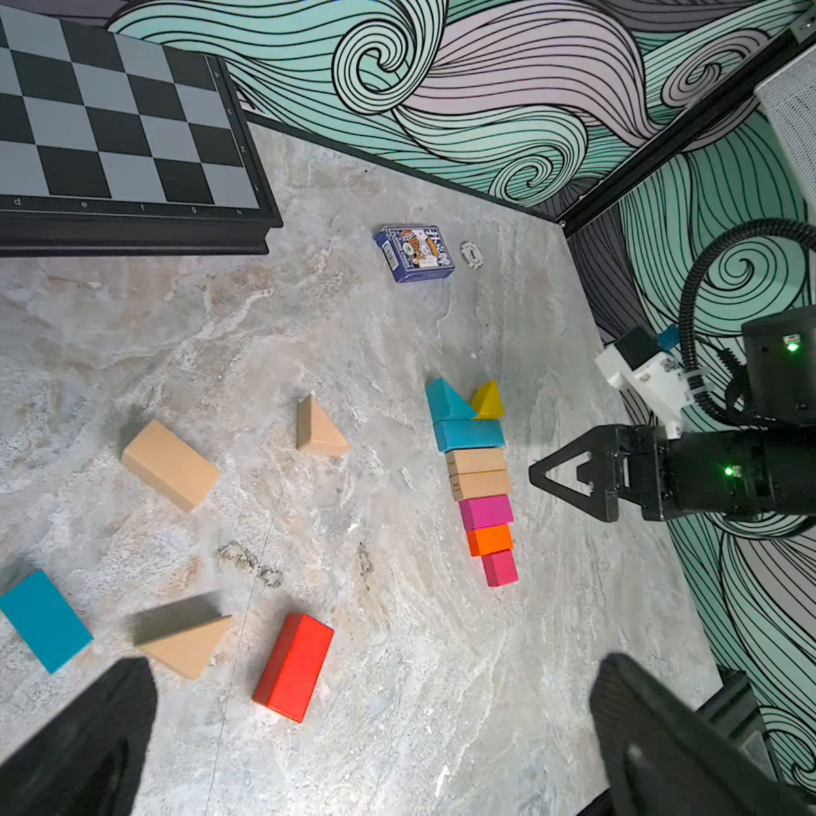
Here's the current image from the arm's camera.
Query: Left of the end effector or right of it, where's the red block at column 294, row 664?
Result: left
Query: How far ahead of the fingertips is the red block at column 294, row 664, measured along the gripper's pointing direction?
Result: roughly 145 millimeters
